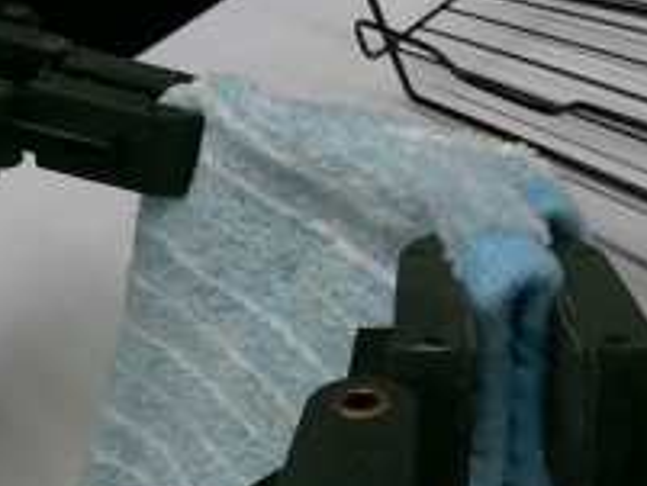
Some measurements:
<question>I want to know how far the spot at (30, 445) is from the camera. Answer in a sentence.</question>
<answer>The spot at (30, 445) sits about 29.9 cm away.</answer>
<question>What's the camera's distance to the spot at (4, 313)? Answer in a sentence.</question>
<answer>The spot at (4, 313) sits about 37.2 cm away.</answer>
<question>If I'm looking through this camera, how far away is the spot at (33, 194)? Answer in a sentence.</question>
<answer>I'd say 44.7 cm.</answer>
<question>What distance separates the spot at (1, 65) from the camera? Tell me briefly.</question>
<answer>About 20.4 cm from the camera.</answer>
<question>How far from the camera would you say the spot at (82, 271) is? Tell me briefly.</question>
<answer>Depth: 37.0 cm.</answer>
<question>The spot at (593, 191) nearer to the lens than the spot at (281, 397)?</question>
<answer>no</answer>
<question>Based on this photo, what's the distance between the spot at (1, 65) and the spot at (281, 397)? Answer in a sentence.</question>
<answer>They're about 12.1 cm apart.</answer>
